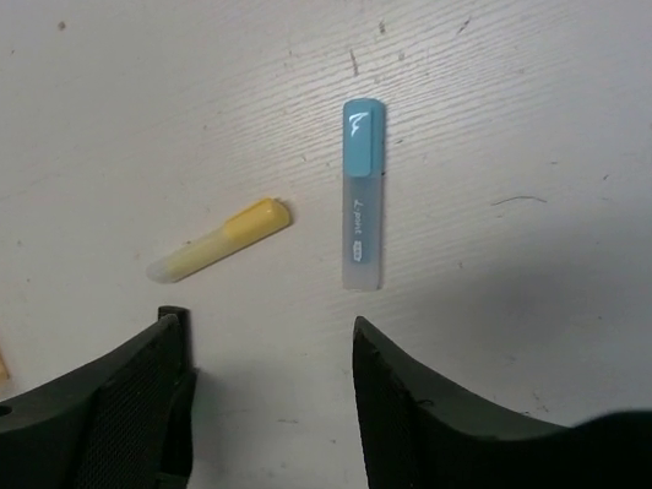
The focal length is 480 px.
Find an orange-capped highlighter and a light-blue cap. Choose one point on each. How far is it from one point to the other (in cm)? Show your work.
Orange-capped highlighter: pixel (267, 216), depth ~ 31.4 cm
Light-blue cap: pixel (363, 114), depth ~ 28.0 cm
Difference in the image plane ~ 8.0 cm
Depth difference = 31.4 - 28.0 = 3.4 cm
Total distance = sqrt(difference in the image plane**2 + depth difference**2) = sqrt(8.0**2 + 3.4**2) = 8.7 cm
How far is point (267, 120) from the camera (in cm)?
31.7
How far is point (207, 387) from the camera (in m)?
0.388
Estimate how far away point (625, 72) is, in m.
0.241
